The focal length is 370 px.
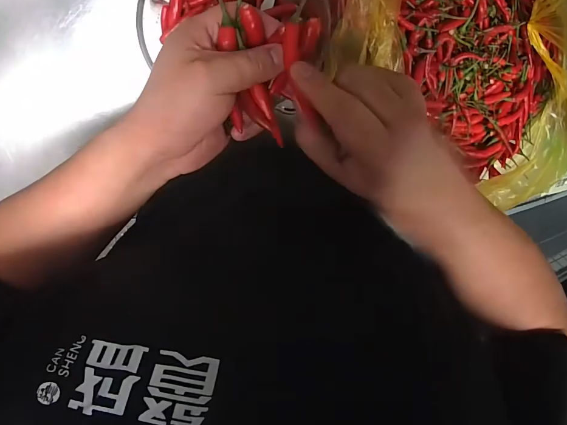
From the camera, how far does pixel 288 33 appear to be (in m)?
0.208

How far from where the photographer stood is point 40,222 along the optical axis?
0.222m

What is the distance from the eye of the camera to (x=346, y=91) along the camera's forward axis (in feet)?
0.644

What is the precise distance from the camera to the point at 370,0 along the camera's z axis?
0.285 metres

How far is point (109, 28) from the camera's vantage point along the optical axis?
35.3 cm

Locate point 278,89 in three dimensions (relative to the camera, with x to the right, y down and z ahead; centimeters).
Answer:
(-0.1, -7.7, 22.8)

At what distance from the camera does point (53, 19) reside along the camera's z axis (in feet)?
1.089

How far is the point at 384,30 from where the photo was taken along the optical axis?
294 mm

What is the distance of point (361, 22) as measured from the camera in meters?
0.285

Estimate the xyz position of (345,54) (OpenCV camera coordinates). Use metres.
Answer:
(0.060, -0.133, 0.302)

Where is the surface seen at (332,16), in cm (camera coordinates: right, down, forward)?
(5.5, -17.7, 31.2)

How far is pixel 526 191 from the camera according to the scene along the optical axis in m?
0.434
